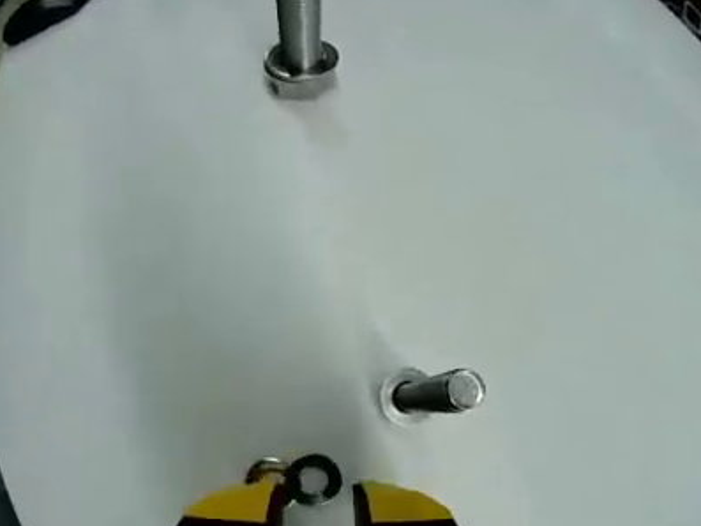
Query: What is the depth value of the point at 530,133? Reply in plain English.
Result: The estimated depth of the point at 530,133 from the camera is 0.18 m.
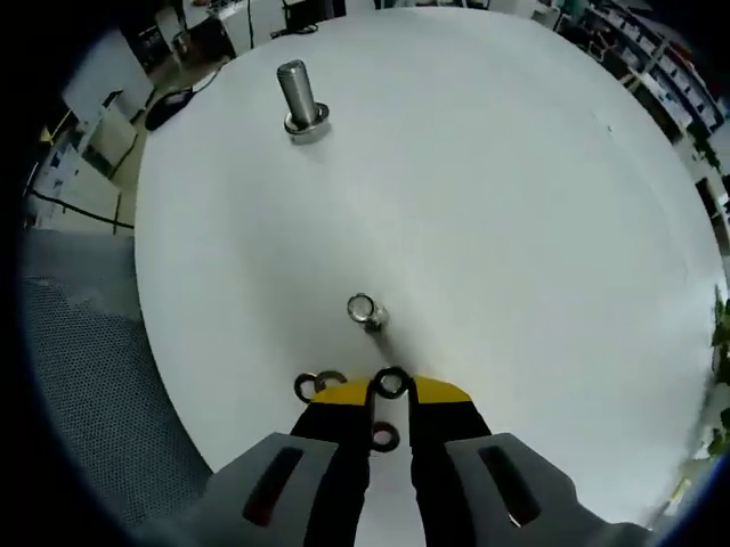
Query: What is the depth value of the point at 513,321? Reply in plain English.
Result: The estimated depth of the point at 513,321 from the camera is 0.13 m.
